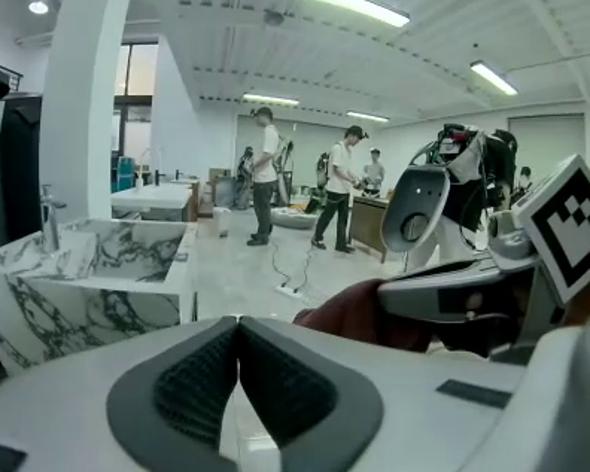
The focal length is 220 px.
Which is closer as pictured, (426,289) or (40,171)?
(426,289)

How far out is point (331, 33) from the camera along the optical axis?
219.9 cm

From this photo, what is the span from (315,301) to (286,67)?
12.247 feet

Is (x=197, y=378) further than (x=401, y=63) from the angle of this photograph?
No

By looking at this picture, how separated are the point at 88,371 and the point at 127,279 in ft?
2.551

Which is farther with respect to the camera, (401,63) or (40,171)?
(401,63)

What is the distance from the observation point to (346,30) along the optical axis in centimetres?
222.7

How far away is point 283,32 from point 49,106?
2.596 meters

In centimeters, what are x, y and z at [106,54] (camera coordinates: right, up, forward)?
(-71.1, 72.8, 51.3)

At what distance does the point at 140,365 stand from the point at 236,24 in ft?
9.876

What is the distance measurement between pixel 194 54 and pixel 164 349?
13.438ft

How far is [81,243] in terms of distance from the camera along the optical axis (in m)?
0.464

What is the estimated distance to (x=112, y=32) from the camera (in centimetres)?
49.9

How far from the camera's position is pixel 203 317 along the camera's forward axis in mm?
1410

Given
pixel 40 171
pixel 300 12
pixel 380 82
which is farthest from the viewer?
pixel 380 82

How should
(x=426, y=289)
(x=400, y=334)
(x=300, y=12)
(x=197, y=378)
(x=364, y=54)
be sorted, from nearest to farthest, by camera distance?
(x=197, y=378) → (x=426, y=289) → (x=400, y=334) → (x=300, y=12) → (x=364, y=54)

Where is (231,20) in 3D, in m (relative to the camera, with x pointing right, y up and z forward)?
(-0.560, 2.410, 1.783)

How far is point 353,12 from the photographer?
1.875 meters

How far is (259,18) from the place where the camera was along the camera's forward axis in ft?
6.142

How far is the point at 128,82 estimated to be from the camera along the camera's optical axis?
3.952 meters

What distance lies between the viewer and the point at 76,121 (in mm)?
505

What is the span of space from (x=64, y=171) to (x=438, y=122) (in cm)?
640.1

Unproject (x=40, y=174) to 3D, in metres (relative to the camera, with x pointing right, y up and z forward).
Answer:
(-0.961, 0.212, 0.497)
